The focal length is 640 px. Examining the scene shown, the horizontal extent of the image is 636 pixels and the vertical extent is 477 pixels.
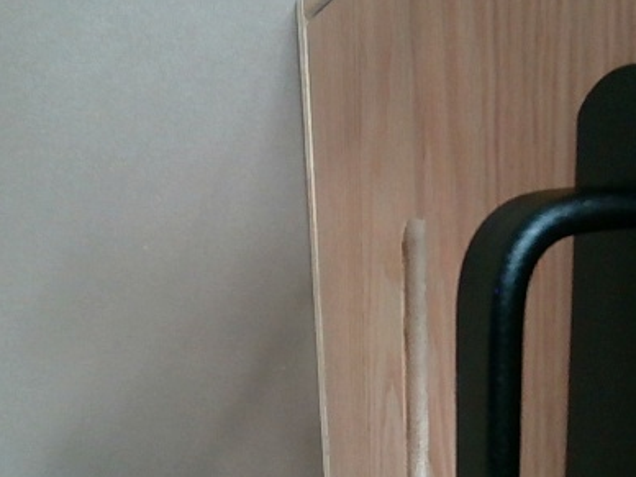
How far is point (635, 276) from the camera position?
11.9 centimetres

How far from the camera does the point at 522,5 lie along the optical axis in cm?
15.7

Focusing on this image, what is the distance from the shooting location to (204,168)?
0.347 m

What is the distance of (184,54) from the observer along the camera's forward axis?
0.339m

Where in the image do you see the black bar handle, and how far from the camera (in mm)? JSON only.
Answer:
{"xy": [502, 446], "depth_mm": 103}

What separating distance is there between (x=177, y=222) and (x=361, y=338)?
0.123 metres

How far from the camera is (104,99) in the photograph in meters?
0.332

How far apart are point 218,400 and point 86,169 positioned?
0.475ft

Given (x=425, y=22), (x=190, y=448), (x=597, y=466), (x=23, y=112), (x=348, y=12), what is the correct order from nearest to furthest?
(x=597, y=466) < (x=425, y=22) < (x=348, y=12) < (x=23, y=112) < (x=190, y=448)

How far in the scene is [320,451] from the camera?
0.380 meters

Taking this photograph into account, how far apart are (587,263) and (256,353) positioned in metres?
0.258

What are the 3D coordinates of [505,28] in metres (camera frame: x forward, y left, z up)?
(0.164, -0.047, 0.052)

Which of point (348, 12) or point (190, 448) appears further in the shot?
point (190, 448)

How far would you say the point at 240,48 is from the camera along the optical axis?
0.344 metres

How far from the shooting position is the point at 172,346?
353 millimetres

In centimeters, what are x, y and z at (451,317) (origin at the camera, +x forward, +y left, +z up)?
(19.9, -4.2, -2.5)

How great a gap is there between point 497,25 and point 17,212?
10.14 inches

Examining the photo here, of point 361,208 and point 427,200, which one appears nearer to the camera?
point 427,200
